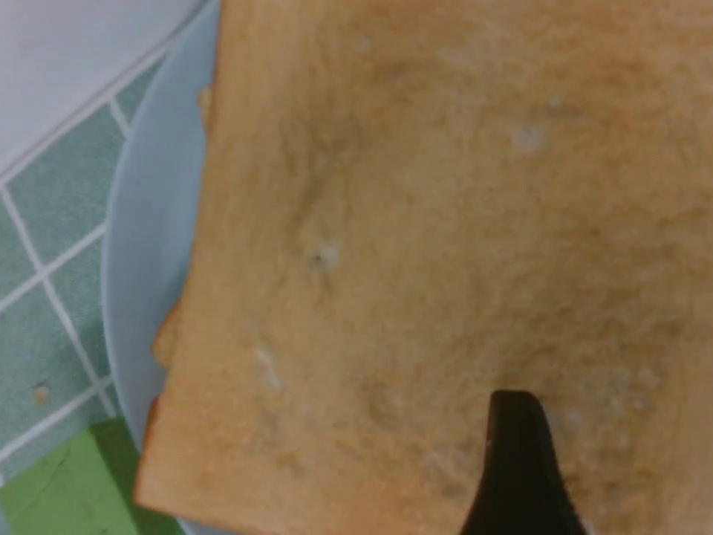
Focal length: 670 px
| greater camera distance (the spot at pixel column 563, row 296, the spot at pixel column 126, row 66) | the spot at pixel column 126, row 66 |
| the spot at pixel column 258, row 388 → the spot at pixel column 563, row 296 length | 0.058 m |
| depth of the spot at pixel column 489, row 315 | 0.116 m |
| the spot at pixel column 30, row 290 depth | 0.231 m |
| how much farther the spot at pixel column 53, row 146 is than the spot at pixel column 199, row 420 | 0.101 m |
